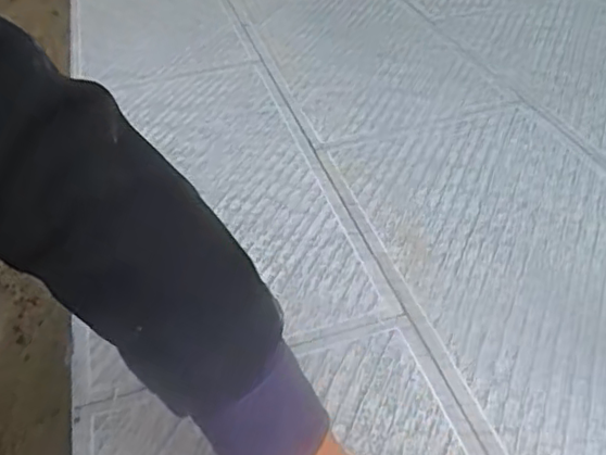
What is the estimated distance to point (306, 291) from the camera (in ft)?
2.235

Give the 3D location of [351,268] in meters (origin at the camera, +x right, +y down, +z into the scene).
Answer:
(0.049, 0.042, 0.697)

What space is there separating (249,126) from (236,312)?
1.879 feet

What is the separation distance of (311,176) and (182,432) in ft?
1.168

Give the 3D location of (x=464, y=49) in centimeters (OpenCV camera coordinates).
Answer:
(25.2, -27.8, 104.2)

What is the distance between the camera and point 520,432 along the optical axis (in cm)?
53.3

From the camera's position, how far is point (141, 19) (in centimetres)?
129.6

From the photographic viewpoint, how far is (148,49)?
1239 mm

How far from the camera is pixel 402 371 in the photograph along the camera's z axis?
58.9 centimetres

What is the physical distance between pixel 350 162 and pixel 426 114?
0.479 feet

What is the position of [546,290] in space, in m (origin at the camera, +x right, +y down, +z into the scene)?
(0.233, 0.060, 0.650)

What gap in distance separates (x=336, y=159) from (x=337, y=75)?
0.621ft

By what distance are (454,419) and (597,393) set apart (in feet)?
0.396

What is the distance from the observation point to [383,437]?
54.1 cm

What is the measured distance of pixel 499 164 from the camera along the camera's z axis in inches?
32.16

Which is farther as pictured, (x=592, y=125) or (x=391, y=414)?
(x=592, y=125)

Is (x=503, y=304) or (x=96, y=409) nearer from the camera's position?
(x=96, y=409)

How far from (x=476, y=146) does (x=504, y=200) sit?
0.118 metres

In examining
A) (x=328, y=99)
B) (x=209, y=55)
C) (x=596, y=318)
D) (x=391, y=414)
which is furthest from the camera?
(x=209, y=55)

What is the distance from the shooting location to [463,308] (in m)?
0.638

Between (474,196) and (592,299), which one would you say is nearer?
(592,299)

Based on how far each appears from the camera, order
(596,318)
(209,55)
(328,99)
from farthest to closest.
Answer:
(209,55)
(328,99)
(596,318)

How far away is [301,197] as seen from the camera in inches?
31.23
